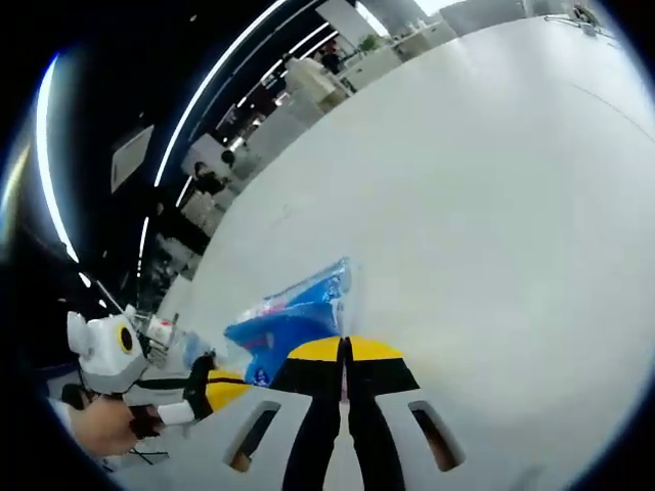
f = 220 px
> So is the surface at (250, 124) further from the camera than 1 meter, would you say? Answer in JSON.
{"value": true}
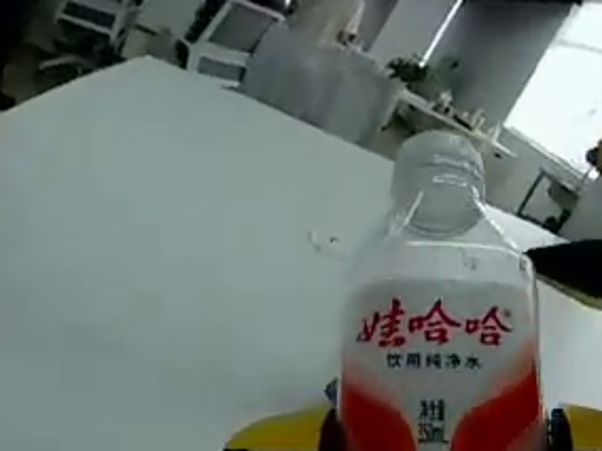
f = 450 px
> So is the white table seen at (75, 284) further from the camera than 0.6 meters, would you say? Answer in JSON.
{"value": false}
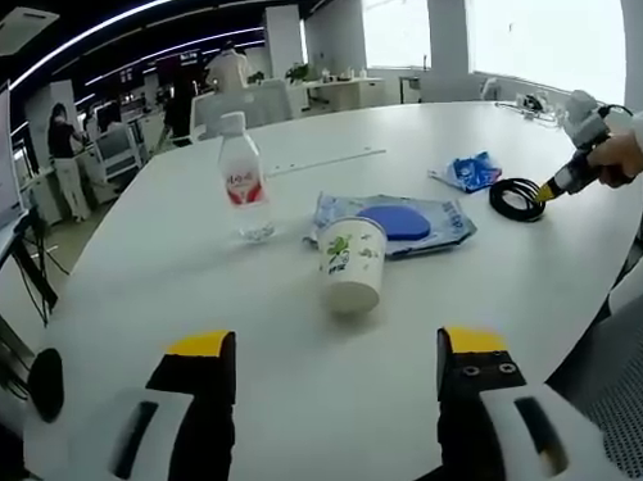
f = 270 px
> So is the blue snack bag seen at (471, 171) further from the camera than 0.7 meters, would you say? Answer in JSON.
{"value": false}
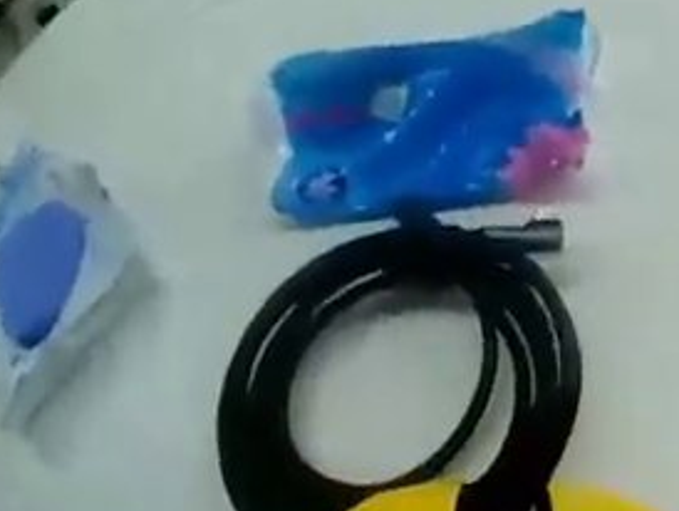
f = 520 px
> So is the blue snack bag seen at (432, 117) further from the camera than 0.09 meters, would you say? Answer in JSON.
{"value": true}
